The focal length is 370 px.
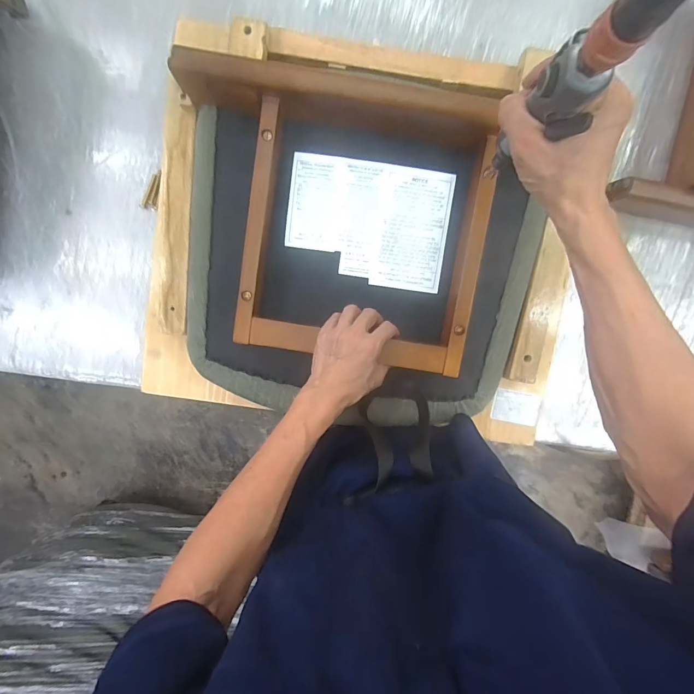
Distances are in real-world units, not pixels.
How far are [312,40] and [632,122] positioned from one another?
466mm

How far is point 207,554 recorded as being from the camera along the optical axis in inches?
12.09

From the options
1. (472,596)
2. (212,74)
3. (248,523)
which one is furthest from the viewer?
(212,74)

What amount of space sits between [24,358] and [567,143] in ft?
2.439

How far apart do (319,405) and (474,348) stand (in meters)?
0.246

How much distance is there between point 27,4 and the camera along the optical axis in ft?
1.691

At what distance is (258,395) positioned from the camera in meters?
0.508

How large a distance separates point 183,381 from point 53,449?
1151 millimetres

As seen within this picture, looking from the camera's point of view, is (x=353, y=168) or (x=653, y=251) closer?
(x=353, y=168)

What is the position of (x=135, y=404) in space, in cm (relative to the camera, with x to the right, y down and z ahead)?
(-74.5, 20.3, 130.2)

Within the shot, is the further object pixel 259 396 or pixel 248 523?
pixel 259 396

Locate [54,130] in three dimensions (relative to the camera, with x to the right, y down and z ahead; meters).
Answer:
(-0.418, -0.309, 0.530)

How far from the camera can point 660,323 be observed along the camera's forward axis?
0.280m

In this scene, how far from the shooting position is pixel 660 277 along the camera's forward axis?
568 mm

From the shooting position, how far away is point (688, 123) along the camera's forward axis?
1.704 ft

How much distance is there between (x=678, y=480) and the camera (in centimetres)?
27.0

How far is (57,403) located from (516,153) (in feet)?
5.272

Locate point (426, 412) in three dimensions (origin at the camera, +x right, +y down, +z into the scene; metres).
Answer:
(0.097, 0.080, 0.451)

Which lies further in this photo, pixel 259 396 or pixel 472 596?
pixel 259 396

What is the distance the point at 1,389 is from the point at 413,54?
1582mm

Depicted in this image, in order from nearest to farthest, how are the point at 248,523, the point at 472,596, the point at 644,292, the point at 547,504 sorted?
the point at 472,596 < the point at 644,292 < the point at 248,523 < the point at 547,504

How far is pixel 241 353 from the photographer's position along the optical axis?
510 mm

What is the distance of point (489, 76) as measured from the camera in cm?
45.0
